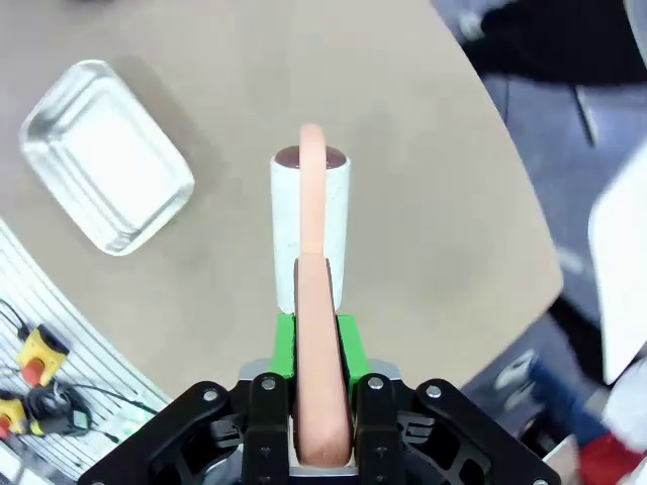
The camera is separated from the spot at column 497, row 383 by 173.9 centimeters.
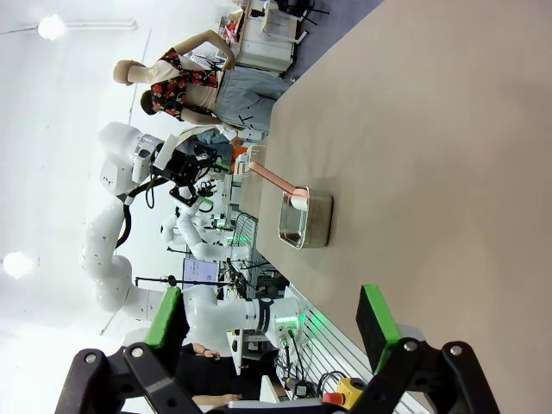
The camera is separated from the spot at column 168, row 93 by 144.9 centimeters.
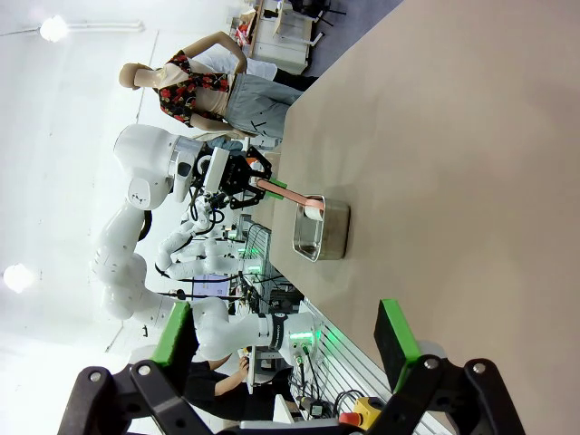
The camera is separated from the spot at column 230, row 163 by 60.6 centimeters.
